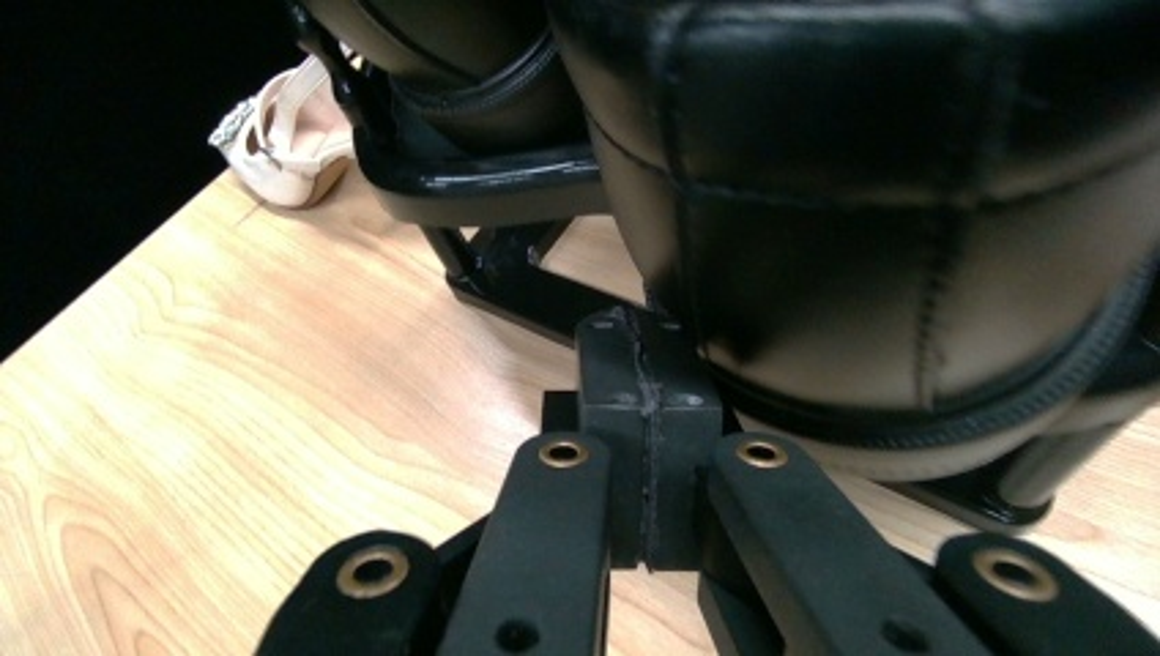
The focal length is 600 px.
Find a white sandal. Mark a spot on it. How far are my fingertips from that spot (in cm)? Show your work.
Where the fingertips would meet: at (625, 362), depth ≈ 11.2 cm
White sandal: at (283, 143), depth ≈ 34.6 cm
Ahead = object depth − fingertip depth = 34.6 − 11.2 = 23.4 cm
Right of the fingertips ≈ -18.1 cm
Down from the fingertips ≈ -11.4 cm
Total distance = √(ahead² + right² + down²) = √(23.4² + (-18.1)² + (-11.4)²) = 31.7 cm
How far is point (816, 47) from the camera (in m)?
0.063
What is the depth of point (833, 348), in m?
0.099
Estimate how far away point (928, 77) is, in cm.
6.1
